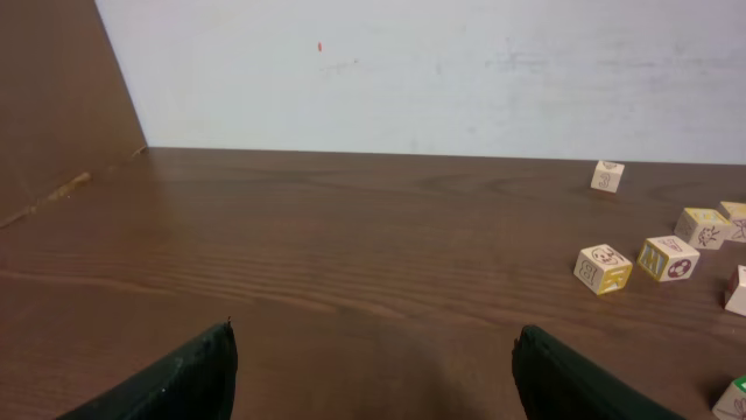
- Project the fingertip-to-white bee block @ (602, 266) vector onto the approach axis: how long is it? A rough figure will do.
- 8 in.
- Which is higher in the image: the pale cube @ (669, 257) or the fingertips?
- The pale cube @ (669, 257).
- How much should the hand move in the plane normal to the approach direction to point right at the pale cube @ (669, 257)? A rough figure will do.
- Right 10 in; down 4 in.
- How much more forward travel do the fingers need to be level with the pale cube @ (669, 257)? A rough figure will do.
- 8 in.
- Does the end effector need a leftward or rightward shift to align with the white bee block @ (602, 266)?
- Right.
